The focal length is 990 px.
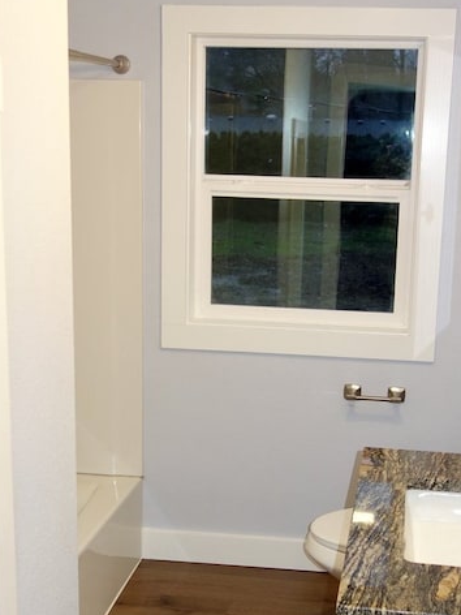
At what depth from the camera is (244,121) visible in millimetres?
3708

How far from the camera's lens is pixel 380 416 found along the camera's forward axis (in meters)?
3.65

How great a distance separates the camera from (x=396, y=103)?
3579 millimetres

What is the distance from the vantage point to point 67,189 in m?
2.14

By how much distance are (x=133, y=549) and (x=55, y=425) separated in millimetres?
1838

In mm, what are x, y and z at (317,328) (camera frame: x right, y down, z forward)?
(321, 80, 3654)

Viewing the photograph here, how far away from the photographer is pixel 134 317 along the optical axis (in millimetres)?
3763

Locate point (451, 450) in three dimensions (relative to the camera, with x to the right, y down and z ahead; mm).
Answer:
(820, 529, 3619)

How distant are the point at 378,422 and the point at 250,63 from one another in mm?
1399

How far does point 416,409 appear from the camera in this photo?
3627mm

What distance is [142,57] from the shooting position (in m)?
3.61

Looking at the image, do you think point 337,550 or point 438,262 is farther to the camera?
point 438,262

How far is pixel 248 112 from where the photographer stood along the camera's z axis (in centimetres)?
370

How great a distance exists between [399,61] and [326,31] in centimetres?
29

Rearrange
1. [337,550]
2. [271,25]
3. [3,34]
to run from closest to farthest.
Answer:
[3,34] → [337,550] → [271,25]

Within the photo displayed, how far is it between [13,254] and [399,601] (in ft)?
3.08

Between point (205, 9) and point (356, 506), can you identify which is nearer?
point (356, 506)

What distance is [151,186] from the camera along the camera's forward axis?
368cm

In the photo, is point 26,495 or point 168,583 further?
point 168,583

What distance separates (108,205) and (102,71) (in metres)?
0.48

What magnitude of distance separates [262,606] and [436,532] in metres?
1.51

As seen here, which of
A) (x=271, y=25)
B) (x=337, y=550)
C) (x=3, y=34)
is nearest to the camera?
(x=3, y=34)

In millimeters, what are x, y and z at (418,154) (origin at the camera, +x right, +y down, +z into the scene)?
(666, -540, 3508)
